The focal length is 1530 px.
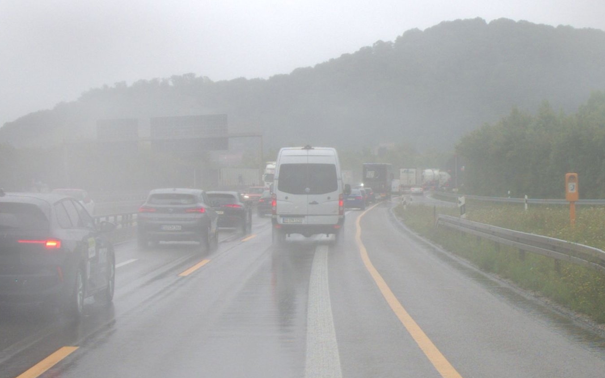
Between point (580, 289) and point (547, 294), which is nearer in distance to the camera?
point (580, 289)

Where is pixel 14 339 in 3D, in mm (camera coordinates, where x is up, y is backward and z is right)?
(-1569, -16084, -3017)

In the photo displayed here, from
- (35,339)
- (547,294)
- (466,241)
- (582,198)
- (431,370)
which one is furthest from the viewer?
(582,198)

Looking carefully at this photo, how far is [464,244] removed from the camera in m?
38.5

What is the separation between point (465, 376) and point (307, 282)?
27.9 metres

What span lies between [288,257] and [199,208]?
366cm

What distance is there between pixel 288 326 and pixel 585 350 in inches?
1032

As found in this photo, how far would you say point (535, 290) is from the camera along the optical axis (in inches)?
940

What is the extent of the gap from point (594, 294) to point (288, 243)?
2154 cm

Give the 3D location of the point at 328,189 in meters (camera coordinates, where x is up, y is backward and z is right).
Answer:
(-0.02, -40.22, 0.69)

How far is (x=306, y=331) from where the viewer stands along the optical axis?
40072 millimetres

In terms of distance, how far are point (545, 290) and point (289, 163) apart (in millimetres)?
17094

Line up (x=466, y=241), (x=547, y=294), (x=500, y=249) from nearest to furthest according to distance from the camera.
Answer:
(x=547, y=294)
(x=500, y=249)
(x=466, y=241)

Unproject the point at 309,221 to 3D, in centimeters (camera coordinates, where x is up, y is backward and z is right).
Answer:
(-85, -4026, 18)

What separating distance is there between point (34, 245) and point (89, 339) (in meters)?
1.15

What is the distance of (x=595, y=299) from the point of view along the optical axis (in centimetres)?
1849

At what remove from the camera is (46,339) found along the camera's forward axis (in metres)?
16.1

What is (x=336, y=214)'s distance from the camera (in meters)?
40.3

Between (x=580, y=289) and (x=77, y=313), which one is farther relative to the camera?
(x=580, y=289)

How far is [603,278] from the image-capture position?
2001cm

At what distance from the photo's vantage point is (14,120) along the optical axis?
53.3 feet

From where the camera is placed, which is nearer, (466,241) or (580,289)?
(580,289)

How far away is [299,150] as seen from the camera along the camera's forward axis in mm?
40366
